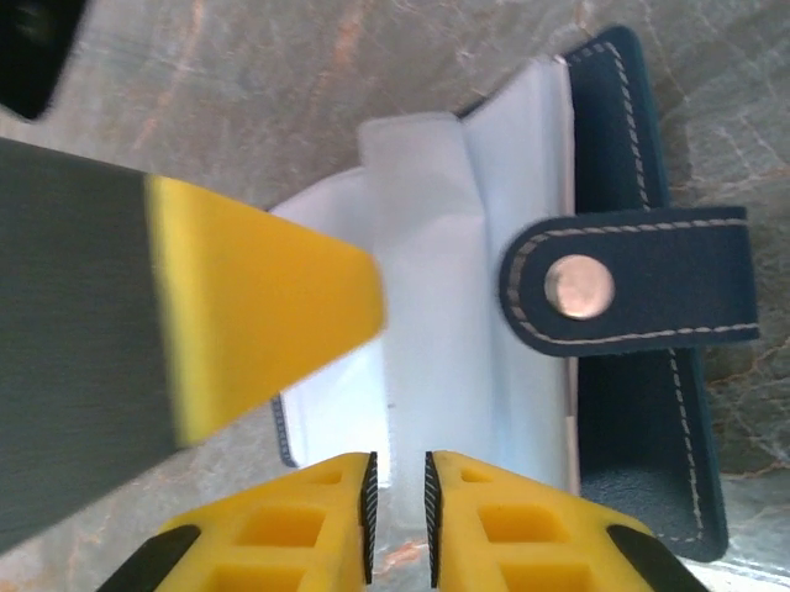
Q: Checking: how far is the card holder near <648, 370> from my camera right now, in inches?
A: 4 inches
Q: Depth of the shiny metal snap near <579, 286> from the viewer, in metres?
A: 0.09 metres
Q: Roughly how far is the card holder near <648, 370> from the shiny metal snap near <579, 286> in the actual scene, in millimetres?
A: 28 millimetres
